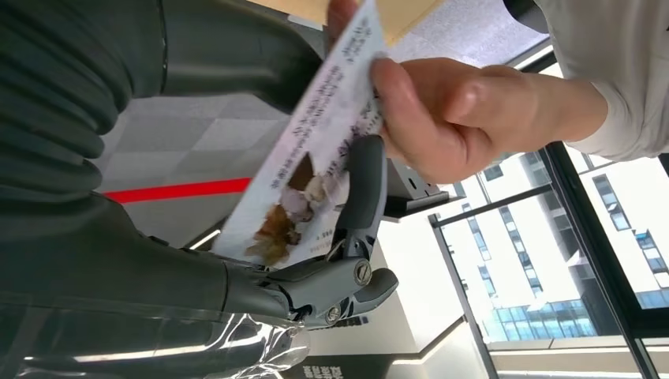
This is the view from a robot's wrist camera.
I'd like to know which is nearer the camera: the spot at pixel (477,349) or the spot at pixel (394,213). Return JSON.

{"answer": "spot at pixel (394,213)"}

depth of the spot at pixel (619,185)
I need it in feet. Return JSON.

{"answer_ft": 9}

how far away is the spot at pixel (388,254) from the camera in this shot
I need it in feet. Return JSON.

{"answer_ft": 11}

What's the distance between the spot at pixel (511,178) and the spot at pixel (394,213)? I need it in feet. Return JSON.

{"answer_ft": 10}

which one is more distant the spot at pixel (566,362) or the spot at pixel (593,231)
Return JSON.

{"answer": "spot at pixel (566,362)"}

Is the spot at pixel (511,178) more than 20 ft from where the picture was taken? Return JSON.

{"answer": false}

